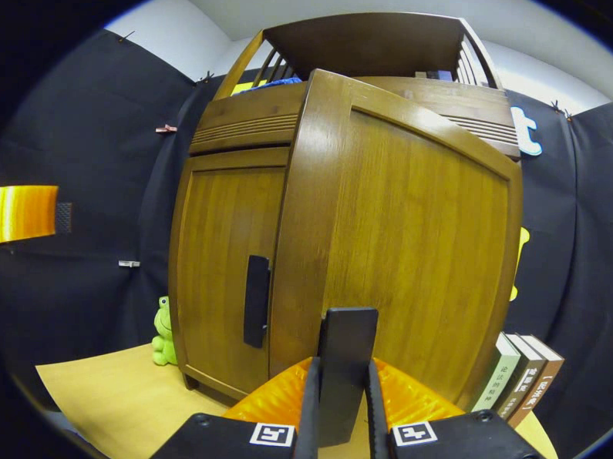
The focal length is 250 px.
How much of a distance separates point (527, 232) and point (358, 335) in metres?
0.886

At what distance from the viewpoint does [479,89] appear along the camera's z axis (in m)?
0.248

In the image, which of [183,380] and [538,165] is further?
[538,165]

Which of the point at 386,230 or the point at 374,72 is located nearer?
the point at 386,230

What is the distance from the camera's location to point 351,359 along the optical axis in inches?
4.48

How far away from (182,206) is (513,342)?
2.398ft

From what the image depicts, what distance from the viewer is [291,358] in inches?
5.49

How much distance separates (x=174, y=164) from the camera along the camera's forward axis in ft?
3.351

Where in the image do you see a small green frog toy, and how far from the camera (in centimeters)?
(163, 333), 53.7 centimeters

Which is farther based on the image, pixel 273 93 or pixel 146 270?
pixel 146 270

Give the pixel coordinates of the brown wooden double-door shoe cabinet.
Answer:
(415, 259)

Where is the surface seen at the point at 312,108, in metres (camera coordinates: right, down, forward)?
(0.001, -0.089, 0.143)

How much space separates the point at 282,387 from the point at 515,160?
360 mm

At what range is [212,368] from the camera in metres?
0.395

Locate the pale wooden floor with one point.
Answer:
[106, 398]

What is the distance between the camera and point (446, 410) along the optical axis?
0.058 meters

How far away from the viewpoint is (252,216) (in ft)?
1.211

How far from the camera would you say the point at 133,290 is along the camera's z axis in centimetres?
87.5

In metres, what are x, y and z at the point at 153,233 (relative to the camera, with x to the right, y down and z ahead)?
(-0.706, 0.005, 0.976)

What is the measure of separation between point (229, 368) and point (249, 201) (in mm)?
342
